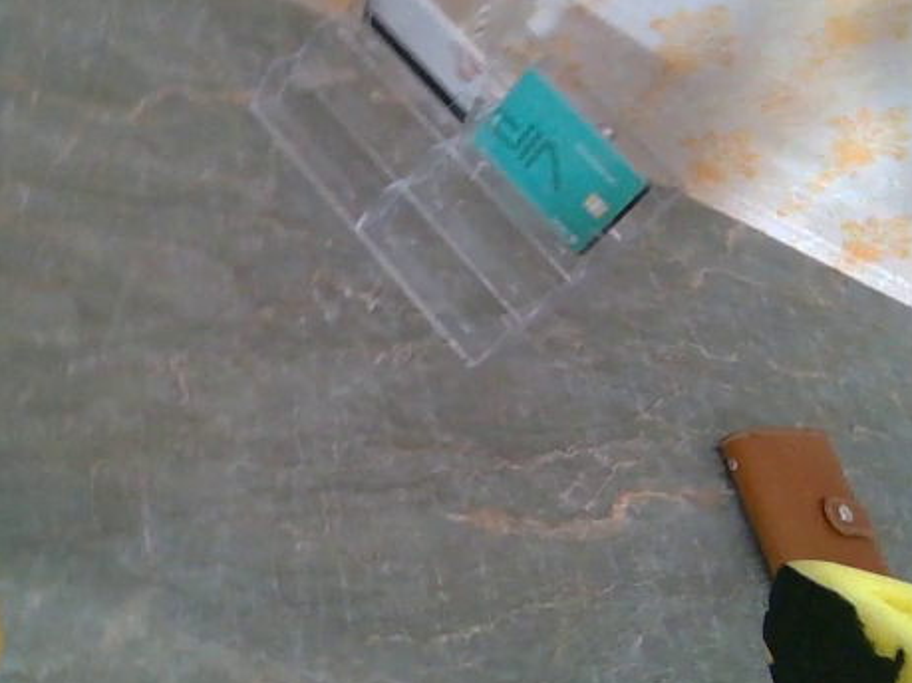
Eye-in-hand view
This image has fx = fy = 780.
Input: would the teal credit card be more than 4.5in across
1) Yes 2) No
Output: 2) No
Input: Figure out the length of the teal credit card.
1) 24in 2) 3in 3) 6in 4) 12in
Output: 2) 3in
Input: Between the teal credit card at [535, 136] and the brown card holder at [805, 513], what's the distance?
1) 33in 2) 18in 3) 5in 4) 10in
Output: 4) 10in
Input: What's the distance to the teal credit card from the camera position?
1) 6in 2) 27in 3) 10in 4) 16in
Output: 4) 16in
